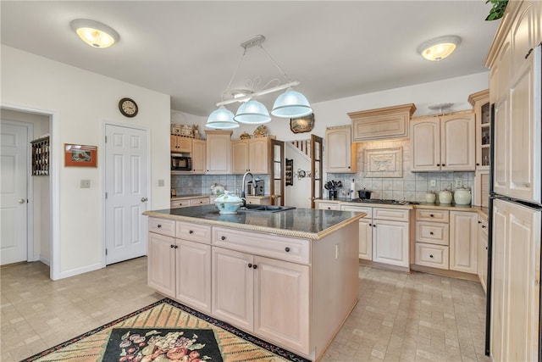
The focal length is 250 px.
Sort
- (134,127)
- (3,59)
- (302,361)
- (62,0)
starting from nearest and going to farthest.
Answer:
(302,361) → (62,0) → (3,59) → (134,127)

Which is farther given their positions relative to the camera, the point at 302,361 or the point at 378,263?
the point at 378,263

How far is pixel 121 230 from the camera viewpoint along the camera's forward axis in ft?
12.7

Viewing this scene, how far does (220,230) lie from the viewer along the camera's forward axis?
83.0 inches

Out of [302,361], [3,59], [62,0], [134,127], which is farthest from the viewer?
[134,127]

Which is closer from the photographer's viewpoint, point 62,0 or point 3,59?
point 62,0

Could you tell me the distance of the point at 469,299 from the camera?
2668mm

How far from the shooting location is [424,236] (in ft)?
11.2

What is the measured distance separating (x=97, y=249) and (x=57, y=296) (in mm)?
894

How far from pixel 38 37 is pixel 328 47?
308 centimetres

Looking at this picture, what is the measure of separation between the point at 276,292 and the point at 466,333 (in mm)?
1659

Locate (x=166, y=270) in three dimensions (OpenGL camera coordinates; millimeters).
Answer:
(-1063, -912, -2557)

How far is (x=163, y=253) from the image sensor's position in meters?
2.58

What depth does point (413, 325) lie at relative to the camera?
2.20 m

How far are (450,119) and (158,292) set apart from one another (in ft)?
13.9

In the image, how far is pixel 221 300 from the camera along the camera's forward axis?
2.12 m

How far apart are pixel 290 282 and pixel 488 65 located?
202 cm

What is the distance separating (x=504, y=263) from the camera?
52.1 inches

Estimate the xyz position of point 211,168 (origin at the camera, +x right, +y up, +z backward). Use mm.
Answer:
(-1313, 279, -5531)

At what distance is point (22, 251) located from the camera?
155 inches

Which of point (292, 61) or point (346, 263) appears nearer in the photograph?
point (346, 263)

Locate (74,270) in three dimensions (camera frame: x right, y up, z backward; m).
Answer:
(-2.62, -1.20, -3.35)

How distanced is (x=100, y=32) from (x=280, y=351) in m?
3.24
